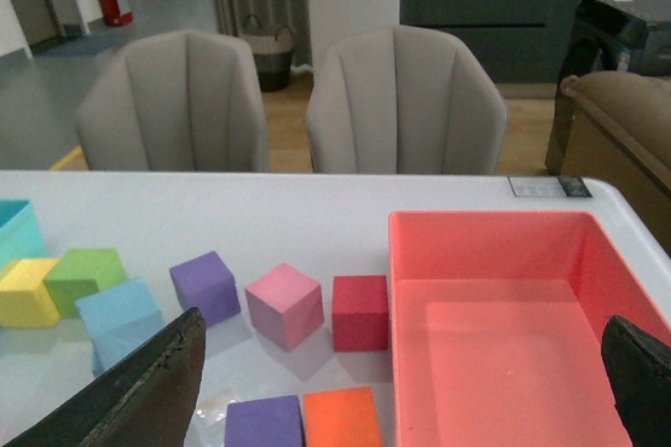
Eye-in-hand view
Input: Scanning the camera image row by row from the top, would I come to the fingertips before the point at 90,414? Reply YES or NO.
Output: YES
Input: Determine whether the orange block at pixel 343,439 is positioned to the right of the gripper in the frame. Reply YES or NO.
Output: NO
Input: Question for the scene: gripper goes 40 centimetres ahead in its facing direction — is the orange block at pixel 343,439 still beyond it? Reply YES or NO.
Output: NO
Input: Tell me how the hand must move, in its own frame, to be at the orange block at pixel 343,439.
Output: left by 2.5 centimetres, down by 26.8 centimetres, forward by 16.5 centimetres
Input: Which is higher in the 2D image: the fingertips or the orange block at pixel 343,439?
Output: the fingertips
